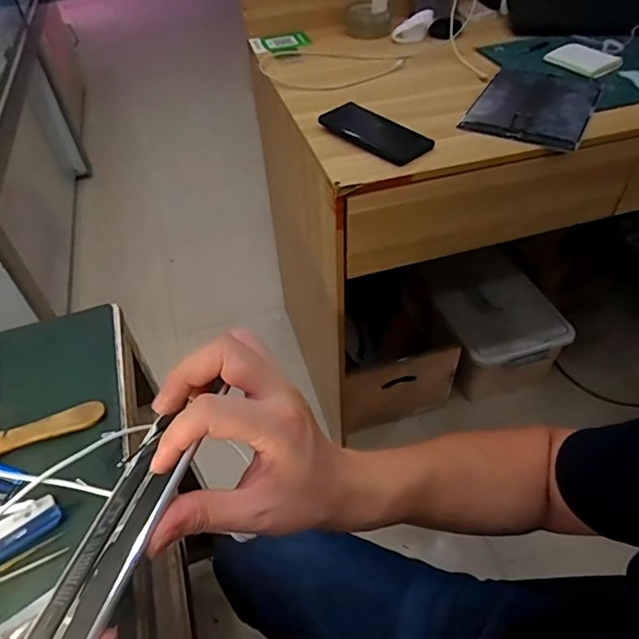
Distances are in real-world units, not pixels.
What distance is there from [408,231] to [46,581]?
0.571 meters

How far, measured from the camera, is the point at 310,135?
716mm

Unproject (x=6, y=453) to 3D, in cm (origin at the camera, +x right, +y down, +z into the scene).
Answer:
(-25.9, 11.1, 40.6)

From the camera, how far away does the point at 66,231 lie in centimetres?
173.4

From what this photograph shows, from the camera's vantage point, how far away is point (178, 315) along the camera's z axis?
144.2 cm

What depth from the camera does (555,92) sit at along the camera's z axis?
76.5cm

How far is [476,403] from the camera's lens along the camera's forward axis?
4.245ft

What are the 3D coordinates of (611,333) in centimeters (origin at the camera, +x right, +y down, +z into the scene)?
(86.6, 4.2, 145.2)

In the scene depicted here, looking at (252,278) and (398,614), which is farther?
(252,278)

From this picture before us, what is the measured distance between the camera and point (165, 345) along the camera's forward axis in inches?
56.13

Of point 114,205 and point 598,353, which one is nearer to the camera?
point 598,353

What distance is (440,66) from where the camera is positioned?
0.863m

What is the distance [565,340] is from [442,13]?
0.750 m

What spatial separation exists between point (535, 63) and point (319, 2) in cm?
42.7

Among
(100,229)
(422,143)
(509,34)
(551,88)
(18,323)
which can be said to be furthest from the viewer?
(100,229)

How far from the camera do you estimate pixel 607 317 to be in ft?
4.920

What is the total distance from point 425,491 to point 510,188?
1.654ft

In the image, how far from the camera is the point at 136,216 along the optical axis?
1929 millimetres

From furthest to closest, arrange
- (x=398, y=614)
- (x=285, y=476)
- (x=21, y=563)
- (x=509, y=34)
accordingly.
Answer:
(x=509, y=34)
(x=398, y=614)
(x=21, y=563)
(x=285, y=476)

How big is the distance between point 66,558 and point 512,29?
3.592ft

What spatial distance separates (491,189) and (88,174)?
186.8cm

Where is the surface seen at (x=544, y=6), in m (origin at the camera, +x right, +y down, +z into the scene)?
(0.436, -0.606, 0.951)

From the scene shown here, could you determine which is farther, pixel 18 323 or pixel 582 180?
pixel 18 323
